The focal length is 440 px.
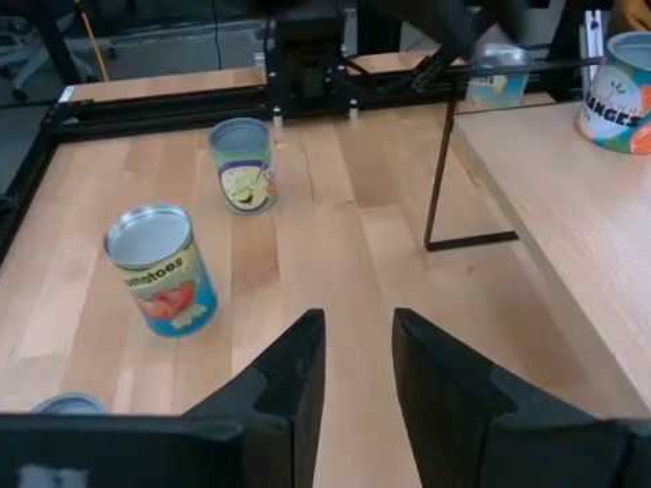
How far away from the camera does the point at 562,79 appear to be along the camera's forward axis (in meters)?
0.662

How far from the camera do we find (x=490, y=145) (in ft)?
1.076

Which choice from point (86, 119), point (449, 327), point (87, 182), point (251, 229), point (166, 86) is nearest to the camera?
point (449, 327)

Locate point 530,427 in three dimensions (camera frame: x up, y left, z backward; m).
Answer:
(-0.022, -0.024, -0.052)

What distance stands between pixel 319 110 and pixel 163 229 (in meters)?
0.353

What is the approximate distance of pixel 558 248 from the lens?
256mm

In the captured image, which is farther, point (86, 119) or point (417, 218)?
point (86, 119)

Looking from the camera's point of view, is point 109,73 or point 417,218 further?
point 109,73

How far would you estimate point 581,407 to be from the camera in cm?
34.3

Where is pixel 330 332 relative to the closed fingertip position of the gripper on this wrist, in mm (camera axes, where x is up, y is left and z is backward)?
(-59, 4, -282)

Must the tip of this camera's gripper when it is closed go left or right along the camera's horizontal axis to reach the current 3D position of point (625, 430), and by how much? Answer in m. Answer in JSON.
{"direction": "right", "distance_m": 0.017}

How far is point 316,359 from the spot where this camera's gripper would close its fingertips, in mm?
31

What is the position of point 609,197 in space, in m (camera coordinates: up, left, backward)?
(0.030, -0.184, -0.286)

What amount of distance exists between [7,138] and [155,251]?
2.466 metres

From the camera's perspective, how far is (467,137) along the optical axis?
1.103 feet

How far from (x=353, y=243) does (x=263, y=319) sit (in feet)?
0.420

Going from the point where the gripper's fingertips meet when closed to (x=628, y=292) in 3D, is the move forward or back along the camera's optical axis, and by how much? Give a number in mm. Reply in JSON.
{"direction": "forward", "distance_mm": 126}

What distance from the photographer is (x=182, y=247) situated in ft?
1.094

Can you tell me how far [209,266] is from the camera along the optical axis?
0.448 metres

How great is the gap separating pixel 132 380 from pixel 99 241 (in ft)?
0.603

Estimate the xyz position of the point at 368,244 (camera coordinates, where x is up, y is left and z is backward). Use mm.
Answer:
(-1, -45, -465)

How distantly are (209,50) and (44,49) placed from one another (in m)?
0.963

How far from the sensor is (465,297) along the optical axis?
41.5 cm

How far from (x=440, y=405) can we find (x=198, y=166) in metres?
0.543

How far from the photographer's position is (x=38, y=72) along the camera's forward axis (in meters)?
2.661

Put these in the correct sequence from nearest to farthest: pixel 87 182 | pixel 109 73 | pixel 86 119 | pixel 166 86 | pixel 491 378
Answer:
pixel 491 378
pixel 87 182
pixel 86 119
pixel 166 86
pixel 109 73

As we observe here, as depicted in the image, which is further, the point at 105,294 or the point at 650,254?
the point at 105,294
